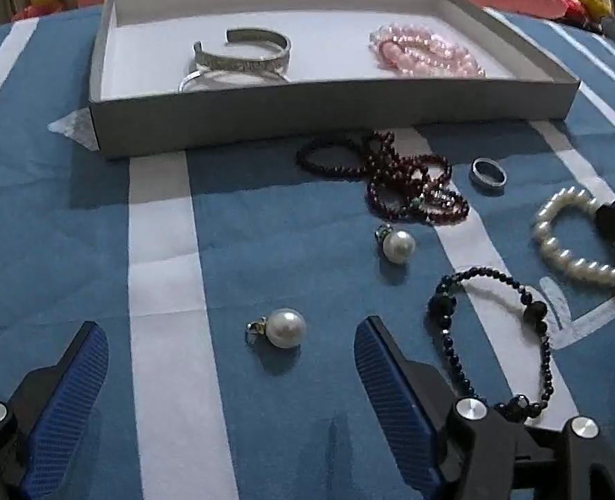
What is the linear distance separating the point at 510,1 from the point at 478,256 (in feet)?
4.422

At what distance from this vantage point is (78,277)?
14.4 cm

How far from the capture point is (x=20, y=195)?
164 millimetres

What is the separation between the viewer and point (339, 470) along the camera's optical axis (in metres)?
0.118

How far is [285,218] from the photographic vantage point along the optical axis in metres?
0.177

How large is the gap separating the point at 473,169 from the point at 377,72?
0.105 m

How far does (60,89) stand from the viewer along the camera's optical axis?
0.223 meters

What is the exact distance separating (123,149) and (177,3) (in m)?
0.198

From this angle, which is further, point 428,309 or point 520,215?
point 520,215

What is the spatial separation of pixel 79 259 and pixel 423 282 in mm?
136

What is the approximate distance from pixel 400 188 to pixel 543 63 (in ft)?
0.684

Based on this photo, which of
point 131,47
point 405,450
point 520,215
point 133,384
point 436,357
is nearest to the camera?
point 405,450

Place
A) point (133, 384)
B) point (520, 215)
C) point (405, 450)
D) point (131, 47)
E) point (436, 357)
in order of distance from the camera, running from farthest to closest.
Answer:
point (131, 47)
point (520, 215)
point (436, 357)
point (133, 384)
point (405, 450)

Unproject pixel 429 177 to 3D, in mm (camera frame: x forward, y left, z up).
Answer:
(197, -60, 34)

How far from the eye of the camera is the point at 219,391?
0.419 feet

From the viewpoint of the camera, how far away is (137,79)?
234mm

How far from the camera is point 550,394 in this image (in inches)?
5.46

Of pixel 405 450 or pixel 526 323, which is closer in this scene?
pixel 405 450

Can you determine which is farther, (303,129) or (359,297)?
(303,129)

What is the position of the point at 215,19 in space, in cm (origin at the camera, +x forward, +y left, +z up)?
(30.1, 6.9, 18.6)

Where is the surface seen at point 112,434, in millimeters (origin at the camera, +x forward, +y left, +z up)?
(112, 57, -59)

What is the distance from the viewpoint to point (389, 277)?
0.165 m

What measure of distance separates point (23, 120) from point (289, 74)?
169mm
